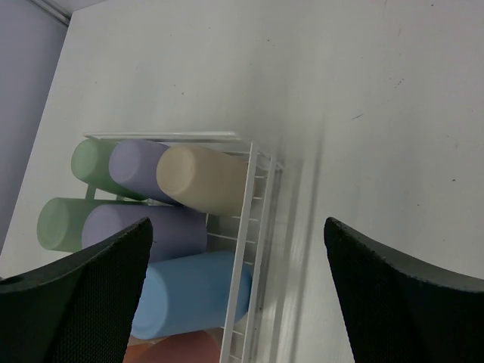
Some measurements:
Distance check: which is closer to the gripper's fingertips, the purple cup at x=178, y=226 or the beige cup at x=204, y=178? beige cup
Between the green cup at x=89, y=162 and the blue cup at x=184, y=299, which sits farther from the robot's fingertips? green cup
